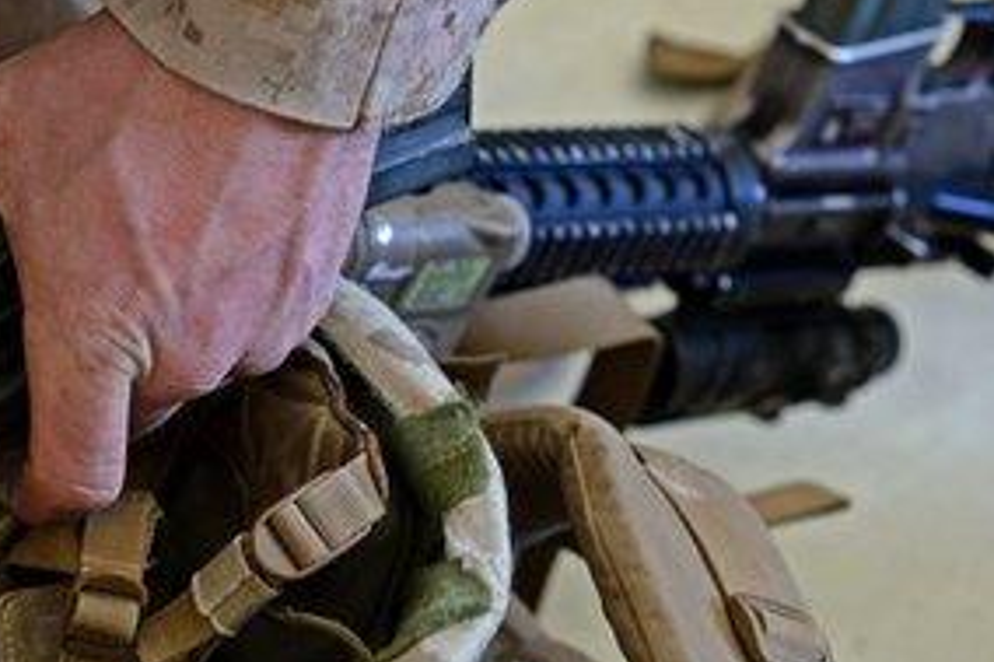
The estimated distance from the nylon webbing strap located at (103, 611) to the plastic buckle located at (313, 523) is 8.6 centimeters.
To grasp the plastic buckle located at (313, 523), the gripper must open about 2.5 centimeters.
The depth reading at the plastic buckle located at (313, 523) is 114.5 centimeters.
